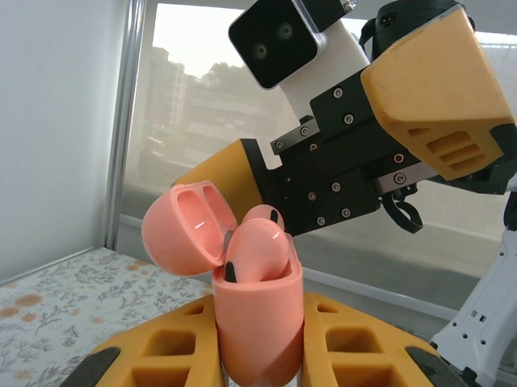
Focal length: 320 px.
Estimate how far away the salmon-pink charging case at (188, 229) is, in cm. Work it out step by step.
True size ≈ 2.1 cm
Opposite edges: (168, 190), (209, 271)
Size in the image = √((209 - 168)² + (271 - 190)²) = 91 px
Distance = focal length · true size / size in the image = 320 · 2.1 / 91 = 7.4 cm
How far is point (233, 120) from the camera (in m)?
0.810
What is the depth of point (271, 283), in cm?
6.8
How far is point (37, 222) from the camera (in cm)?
70.7
